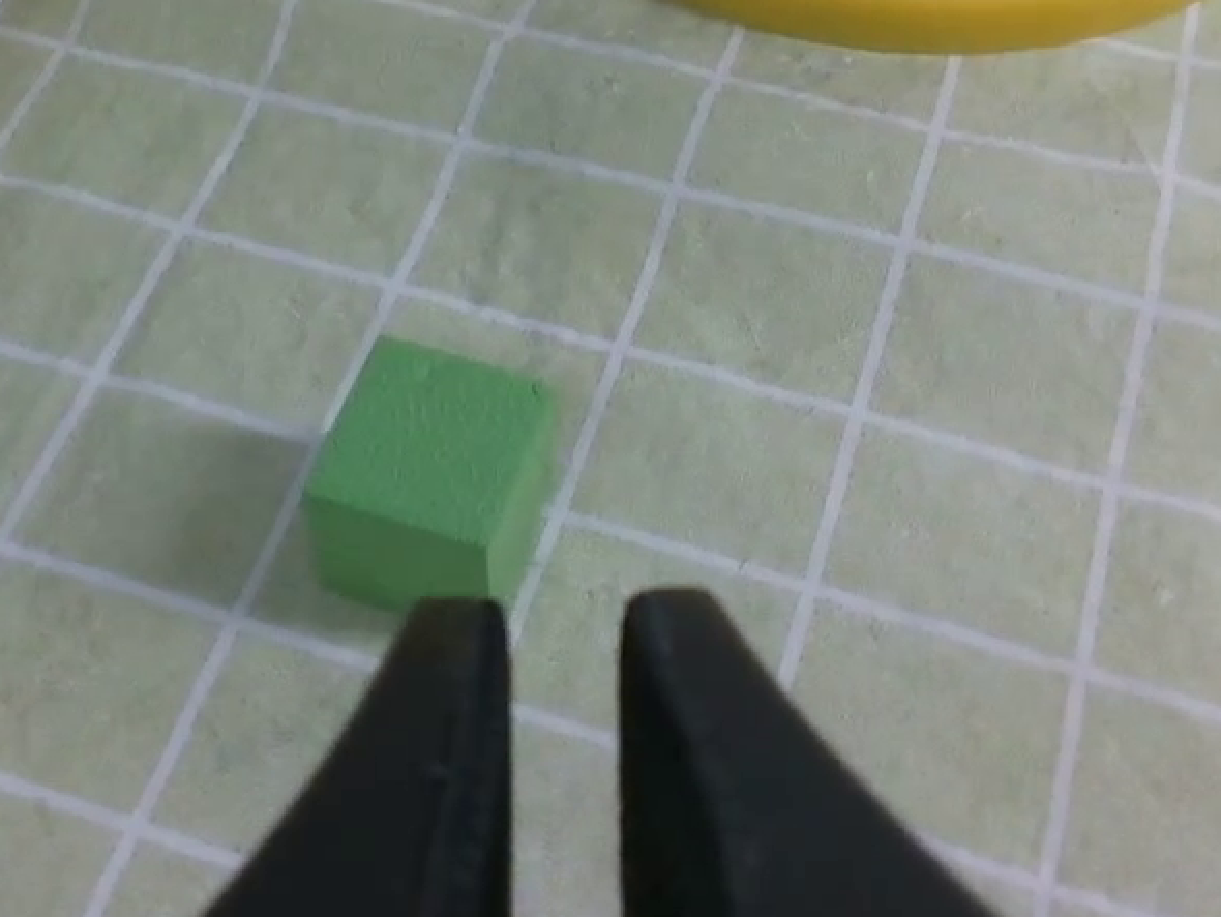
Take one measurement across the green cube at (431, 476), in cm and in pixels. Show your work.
Physical span ≈ 4.7 cm
Edge pixels: (394, 608), (465, 358)
Span in the image = sqrt((465 - 394)^2 + (608 - 358)^2) = 260 px
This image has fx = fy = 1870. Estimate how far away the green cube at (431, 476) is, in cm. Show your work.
Depth = focal length * physical span / span in the image = 1870 * 4.7 / 260 = 33.8 cm
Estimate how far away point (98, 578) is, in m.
0.351
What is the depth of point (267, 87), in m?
0.429
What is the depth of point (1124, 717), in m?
0.332
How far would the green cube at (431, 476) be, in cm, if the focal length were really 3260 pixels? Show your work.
Depth = focal length * physical span / span in the image = 3260 * 4.7 / 260 = 58.9 cm
